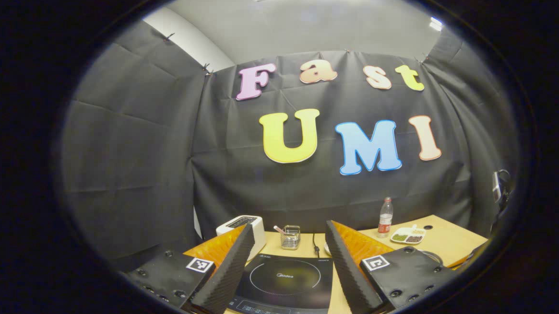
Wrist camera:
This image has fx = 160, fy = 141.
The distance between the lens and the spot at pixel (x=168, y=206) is 68.8 cm.
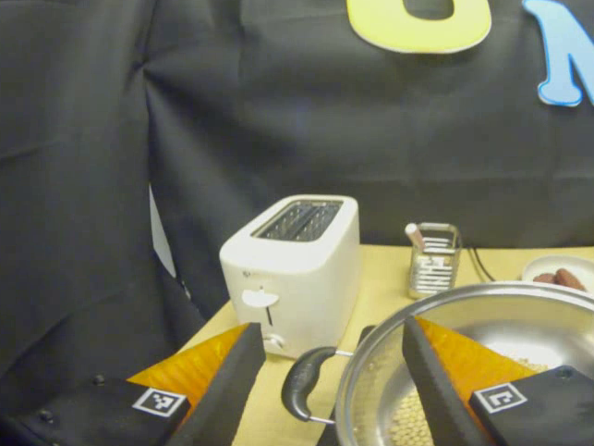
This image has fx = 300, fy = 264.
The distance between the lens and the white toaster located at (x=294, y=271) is 27.4 cm.
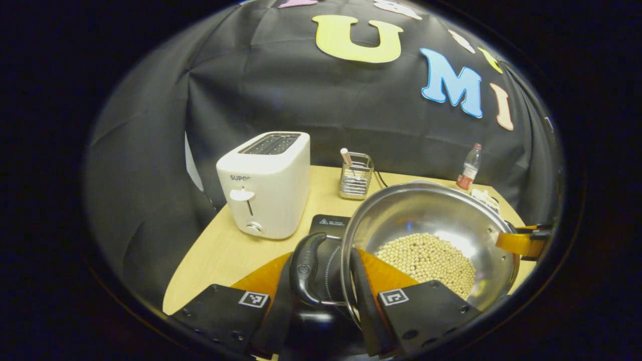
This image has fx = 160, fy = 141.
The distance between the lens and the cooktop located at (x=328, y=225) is 25.5 cm.
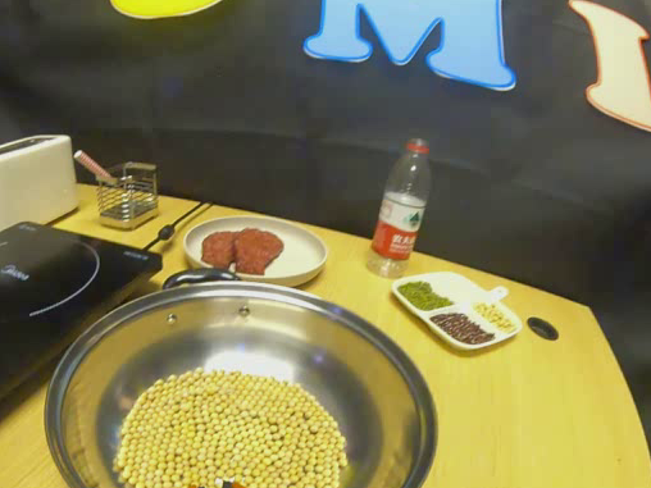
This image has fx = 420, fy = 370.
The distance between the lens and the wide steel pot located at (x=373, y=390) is 31.4 cm.
